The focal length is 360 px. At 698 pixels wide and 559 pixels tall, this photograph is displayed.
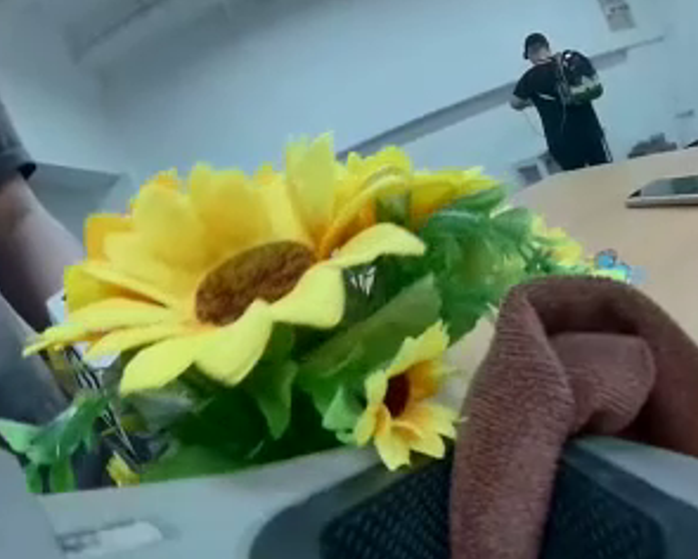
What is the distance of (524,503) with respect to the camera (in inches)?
3.07

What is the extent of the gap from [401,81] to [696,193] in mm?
3119

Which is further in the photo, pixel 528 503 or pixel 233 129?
pixel 233 129

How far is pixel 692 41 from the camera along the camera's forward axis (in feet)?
7.049

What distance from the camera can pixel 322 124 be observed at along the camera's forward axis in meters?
3.028

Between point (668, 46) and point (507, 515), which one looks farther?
point (668, 46)

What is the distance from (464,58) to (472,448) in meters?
3.543

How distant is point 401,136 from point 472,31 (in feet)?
4.025

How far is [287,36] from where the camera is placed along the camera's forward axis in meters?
2.900

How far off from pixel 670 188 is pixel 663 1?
4.656 meters

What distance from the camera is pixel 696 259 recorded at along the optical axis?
0.183m

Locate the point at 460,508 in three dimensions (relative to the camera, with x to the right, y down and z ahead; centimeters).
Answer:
(2.5, 6.3, 8.7)

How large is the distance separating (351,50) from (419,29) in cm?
65.0

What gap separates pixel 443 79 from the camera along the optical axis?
2874mm

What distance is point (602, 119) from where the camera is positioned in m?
2.795

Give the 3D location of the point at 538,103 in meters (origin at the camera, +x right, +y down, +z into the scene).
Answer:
(1.336, -1.364, 2.238)

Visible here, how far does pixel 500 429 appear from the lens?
8.1cm

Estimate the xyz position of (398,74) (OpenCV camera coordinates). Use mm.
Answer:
(324, -1790, 2899)

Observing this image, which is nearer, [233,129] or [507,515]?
[507,515]

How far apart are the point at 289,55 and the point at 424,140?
4.595 ft

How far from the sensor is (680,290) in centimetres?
17.3
